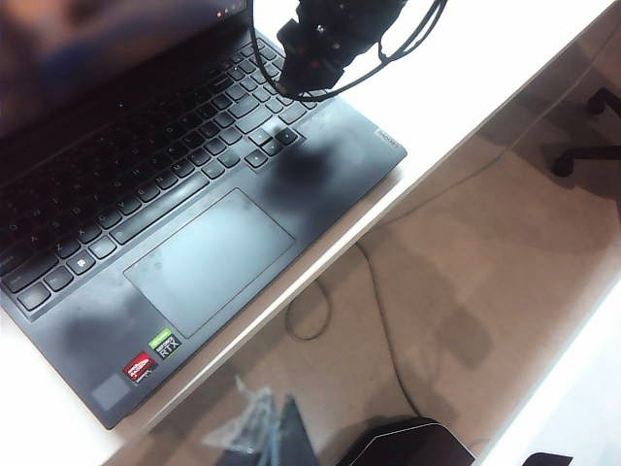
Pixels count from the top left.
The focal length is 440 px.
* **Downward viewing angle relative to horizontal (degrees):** 61
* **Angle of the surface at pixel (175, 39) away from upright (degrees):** 3
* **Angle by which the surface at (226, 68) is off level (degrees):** 1
